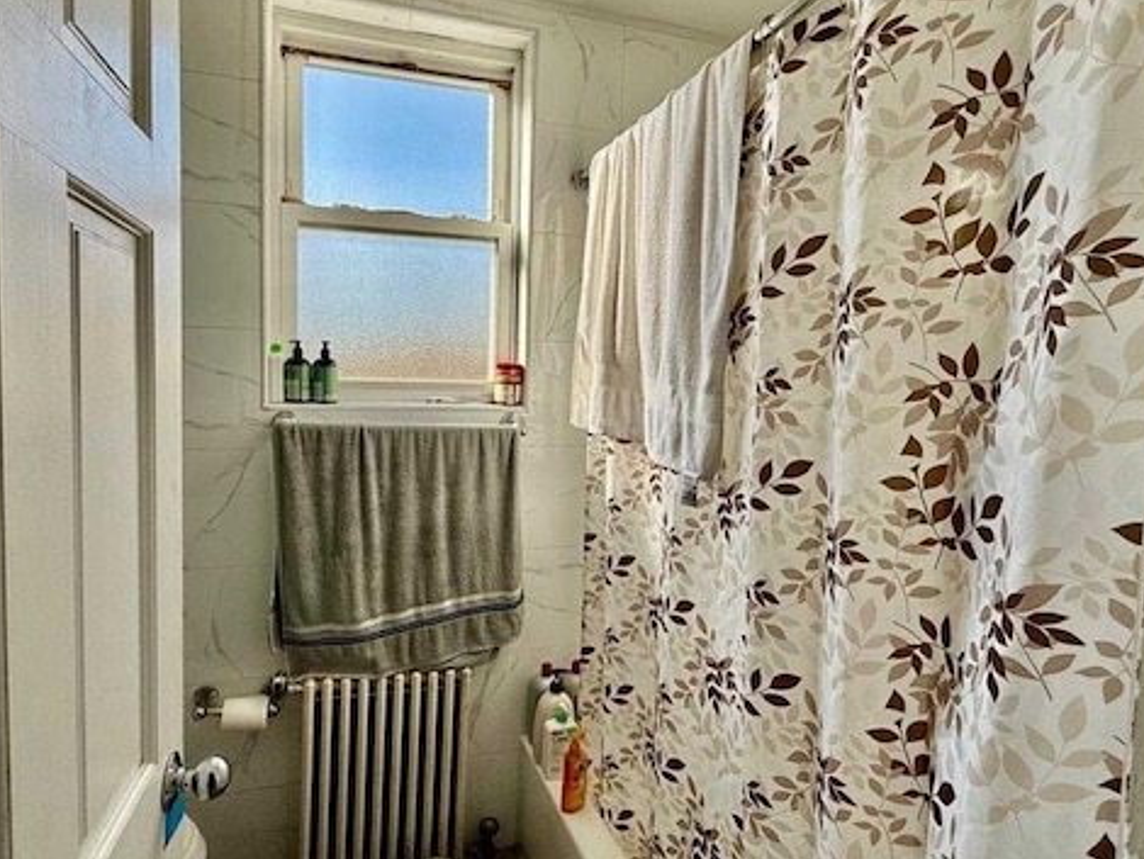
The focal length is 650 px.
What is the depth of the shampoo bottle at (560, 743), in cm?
171.7
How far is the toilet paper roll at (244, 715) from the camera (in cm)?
147.9
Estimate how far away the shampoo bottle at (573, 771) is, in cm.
163.1
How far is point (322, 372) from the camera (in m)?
1.625
